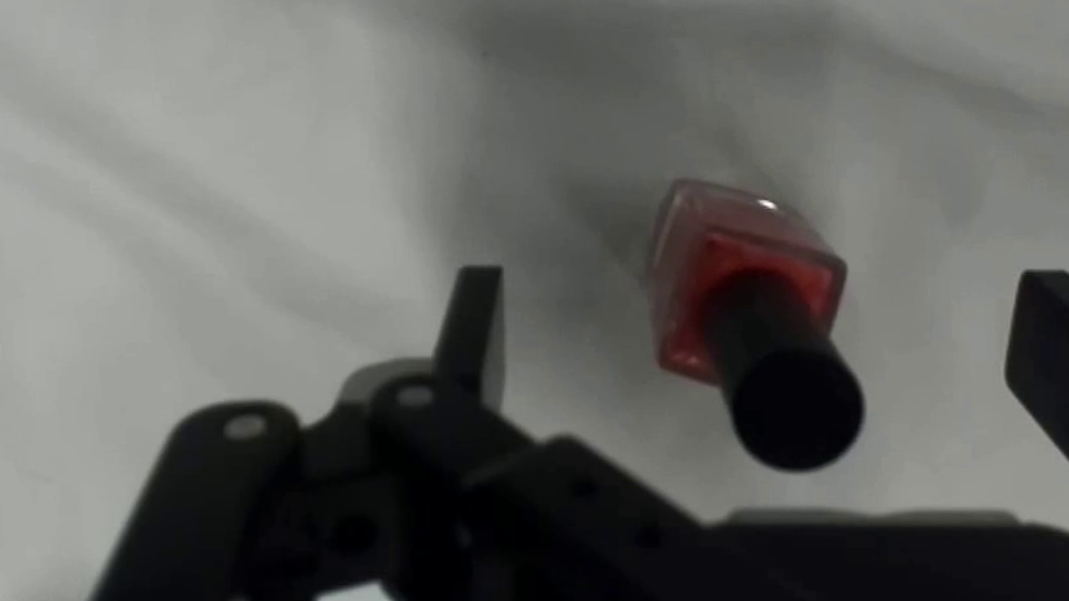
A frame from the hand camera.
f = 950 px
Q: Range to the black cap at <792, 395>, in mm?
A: 125
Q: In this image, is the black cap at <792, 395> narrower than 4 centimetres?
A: yes
